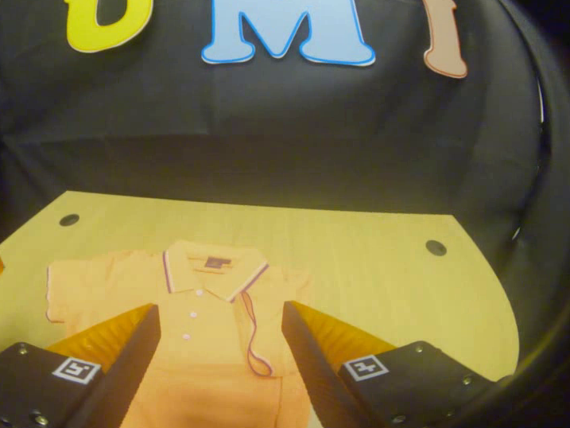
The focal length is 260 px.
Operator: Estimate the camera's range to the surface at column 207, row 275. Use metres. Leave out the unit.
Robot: 0.371
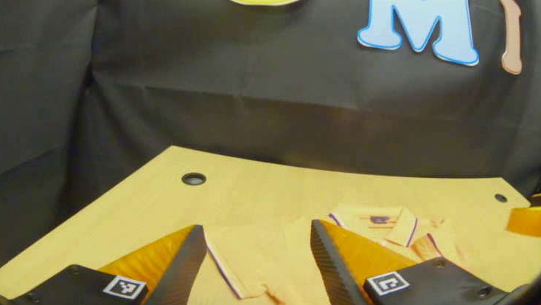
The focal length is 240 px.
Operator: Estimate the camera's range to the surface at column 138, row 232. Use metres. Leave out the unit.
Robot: 0.242
